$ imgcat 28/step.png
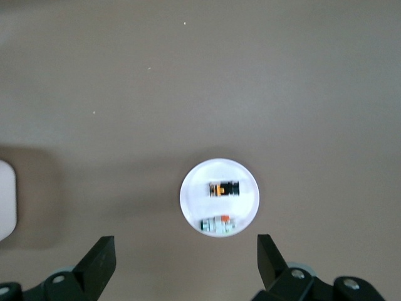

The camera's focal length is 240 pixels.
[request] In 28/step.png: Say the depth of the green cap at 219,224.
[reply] 55.9 cm
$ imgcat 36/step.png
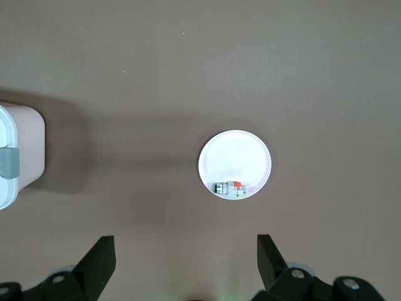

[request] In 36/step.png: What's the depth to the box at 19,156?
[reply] 49.7 cm
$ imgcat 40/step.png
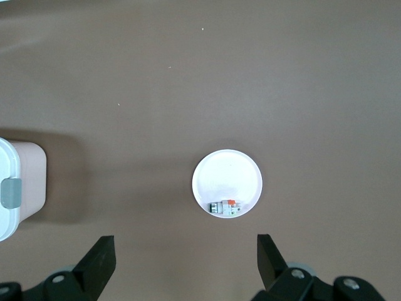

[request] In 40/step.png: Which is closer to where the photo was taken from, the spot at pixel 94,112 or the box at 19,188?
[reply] The box at 19,188
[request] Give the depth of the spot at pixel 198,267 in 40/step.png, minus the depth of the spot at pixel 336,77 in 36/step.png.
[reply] 10.6 cm
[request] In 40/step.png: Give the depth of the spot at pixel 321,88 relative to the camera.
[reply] 62.6 cm
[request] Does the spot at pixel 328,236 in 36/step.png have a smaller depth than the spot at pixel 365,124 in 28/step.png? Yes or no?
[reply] No
